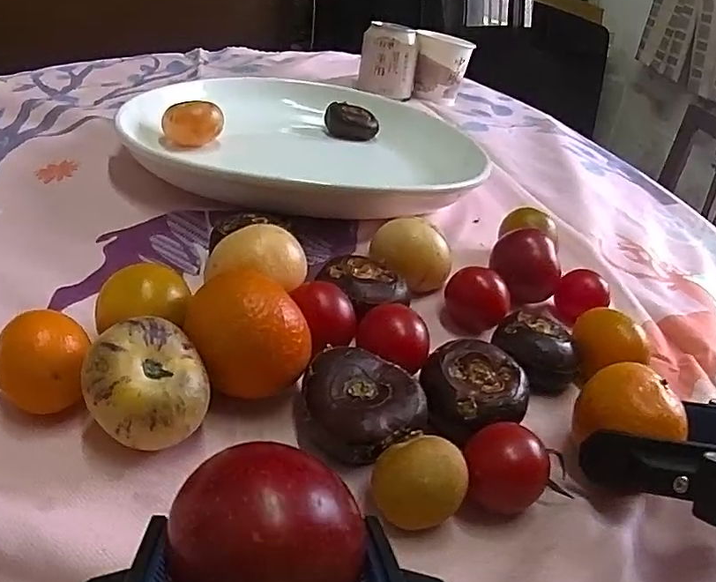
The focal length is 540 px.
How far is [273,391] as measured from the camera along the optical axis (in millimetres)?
177

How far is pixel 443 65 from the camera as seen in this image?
61.4 centimetres

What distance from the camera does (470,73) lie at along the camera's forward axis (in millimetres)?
1427

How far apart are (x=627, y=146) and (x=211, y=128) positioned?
169.7 centimetres

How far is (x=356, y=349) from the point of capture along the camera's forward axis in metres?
0.190

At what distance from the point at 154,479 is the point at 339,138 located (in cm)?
34.1

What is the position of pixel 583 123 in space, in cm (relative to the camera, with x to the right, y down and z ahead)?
(75.2, -57.6, 163.6)

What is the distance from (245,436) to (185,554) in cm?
8.1

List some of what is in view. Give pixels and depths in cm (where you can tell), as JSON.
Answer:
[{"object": "dark red plum", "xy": [267, 506], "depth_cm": 9.3}, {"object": "water chestnut", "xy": [351, 120]}, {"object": "paper cup", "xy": [443, 65], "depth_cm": 61.4}, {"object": "drink can", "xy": [388, 61], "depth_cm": 59.5}, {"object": "small mandarin", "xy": [192, 123], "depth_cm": 35.0}, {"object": "white oval plate", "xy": [298, 180]}]

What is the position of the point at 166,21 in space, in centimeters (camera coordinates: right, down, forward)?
(-42.0, -67.2, 114.0)

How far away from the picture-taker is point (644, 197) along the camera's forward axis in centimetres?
50.3

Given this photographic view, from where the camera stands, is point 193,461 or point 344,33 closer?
point 193,461

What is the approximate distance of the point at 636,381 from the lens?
177mm

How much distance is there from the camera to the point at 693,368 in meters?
0.259

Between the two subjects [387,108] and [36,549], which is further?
[387,108]

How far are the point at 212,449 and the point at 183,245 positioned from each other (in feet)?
0.451

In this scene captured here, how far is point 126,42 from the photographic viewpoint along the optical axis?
1.123 m

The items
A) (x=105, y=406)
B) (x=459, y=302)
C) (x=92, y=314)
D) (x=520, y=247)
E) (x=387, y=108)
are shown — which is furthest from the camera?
(x=387, y=108)
